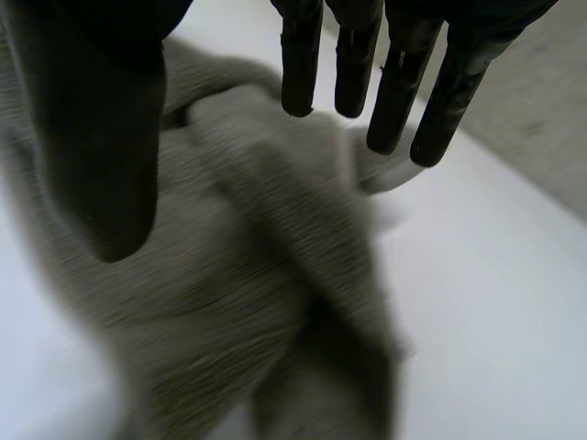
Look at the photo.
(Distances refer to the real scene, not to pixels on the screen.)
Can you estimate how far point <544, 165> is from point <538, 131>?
Between point <538, 131> and point <544, 165>, the distance is 0.057 meters.
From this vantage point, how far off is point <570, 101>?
Point <570, 101> has a depth from the camera of 0.554 meters.
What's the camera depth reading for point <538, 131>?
The estimated depth of point <538, 131> from the camera is 0.592 meters.
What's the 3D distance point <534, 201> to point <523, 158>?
The distance of point <534, 201> from point <523, 158> is about 0.097 meters.
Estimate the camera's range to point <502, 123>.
From where the picture was taken, point <502, 123> is about 0.623 meters away.
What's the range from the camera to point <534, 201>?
Looking through the camera, point <534, 201> is about 0.561 meters away.
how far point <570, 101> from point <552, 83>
The direct distance between point <570, 101> and point <552, 83> works out to 0.038 meters.
